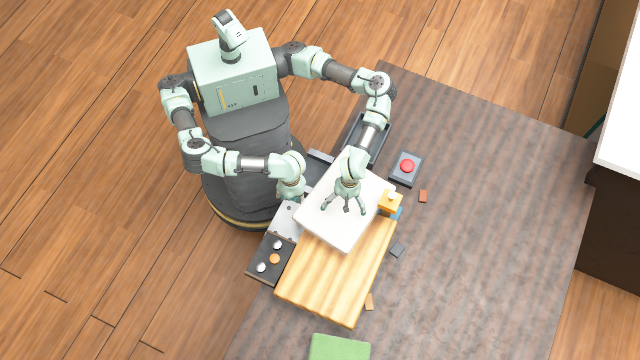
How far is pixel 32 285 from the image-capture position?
105.58 inches

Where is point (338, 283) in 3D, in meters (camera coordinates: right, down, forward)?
(0.064, 0.356, 1.844)

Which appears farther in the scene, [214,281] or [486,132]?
[214,281]

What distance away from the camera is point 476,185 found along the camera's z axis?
2085 mm

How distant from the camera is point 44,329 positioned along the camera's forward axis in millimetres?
2594

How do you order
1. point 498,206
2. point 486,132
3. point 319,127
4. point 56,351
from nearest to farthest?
1. point 498,206
2. point 486,132
3. point 56,351
4. point 319,127

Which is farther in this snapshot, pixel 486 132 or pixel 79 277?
pixel 79 277

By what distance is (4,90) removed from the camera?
3155mm

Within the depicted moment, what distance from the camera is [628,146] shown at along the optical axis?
1869 millimetres

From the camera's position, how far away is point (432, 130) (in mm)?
2184

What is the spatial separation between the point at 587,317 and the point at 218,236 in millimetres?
1899

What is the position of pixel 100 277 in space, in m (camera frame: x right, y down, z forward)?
(-1.107, 0.492, 2.703)

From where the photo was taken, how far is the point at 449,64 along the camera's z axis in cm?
327.5

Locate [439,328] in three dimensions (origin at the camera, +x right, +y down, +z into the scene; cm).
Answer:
(41.4, 51.5, 185.8)

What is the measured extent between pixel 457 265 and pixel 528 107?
5.207 feet

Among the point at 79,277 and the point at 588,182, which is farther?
the point at 79,277

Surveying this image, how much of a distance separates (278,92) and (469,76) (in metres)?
1.680

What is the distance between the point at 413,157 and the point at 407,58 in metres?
1.372

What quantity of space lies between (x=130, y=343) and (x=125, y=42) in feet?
5.959

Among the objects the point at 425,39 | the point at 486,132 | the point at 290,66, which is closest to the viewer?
the point at 290,66

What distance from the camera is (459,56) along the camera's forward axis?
3301mm

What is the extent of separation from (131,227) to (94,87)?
938 mm

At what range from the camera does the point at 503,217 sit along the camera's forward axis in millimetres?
2032
